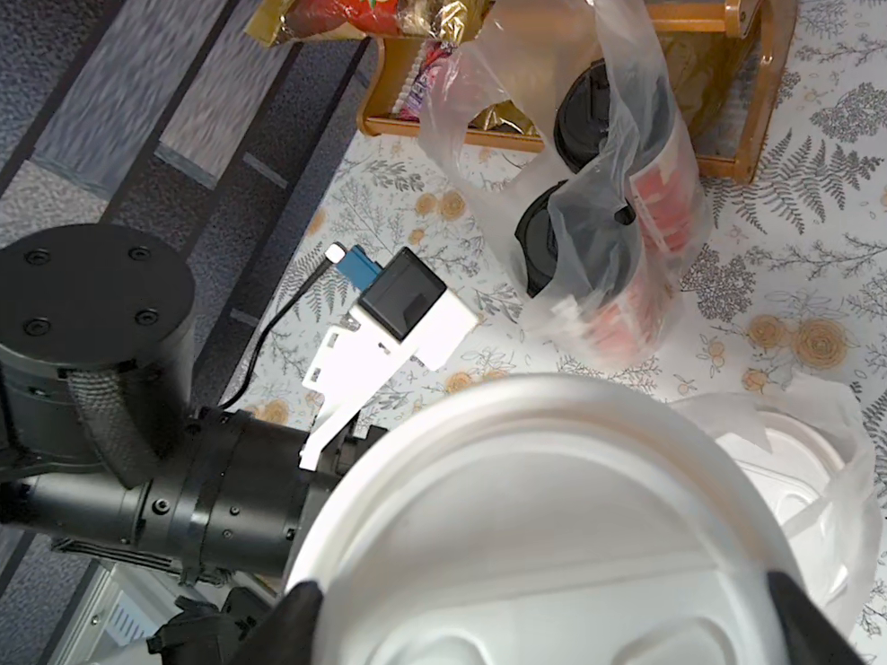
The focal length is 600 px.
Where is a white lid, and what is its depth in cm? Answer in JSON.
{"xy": [510, 658], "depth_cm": 8.7}
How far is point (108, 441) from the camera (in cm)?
21.1
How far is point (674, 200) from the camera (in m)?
0.479
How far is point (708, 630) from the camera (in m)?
0.085
